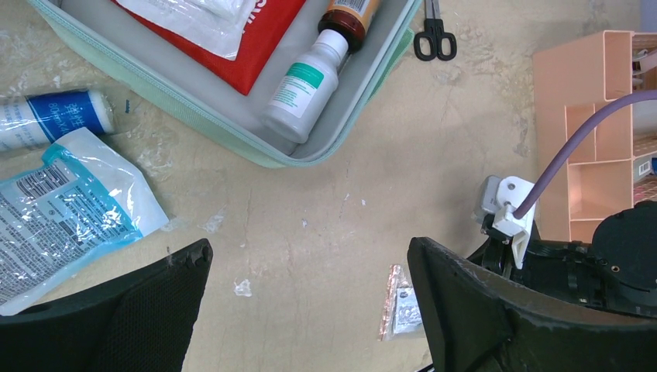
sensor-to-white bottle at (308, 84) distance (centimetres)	27
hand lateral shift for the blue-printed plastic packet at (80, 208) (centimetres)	18 to the left
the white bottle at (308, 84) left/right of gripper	left
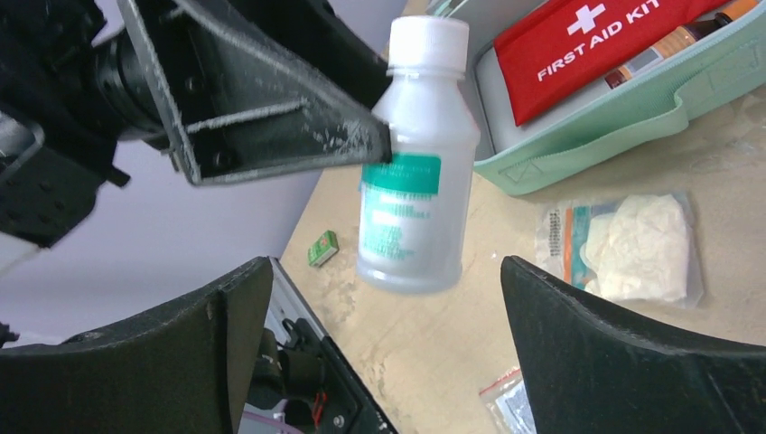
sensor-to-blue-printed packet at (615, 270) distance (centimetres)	31
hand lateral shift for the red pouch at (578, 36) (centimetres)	19 to the right
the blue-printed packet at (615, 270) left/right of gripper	right
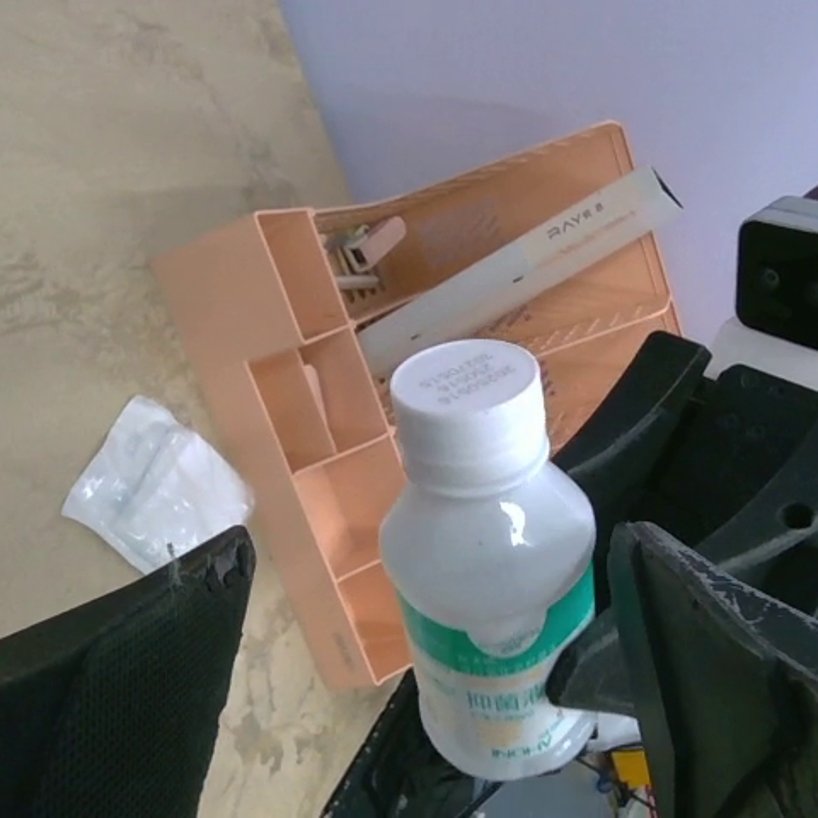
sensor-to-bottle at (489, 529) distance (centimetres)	14
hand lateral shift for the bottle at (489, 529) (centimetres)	1 to the right
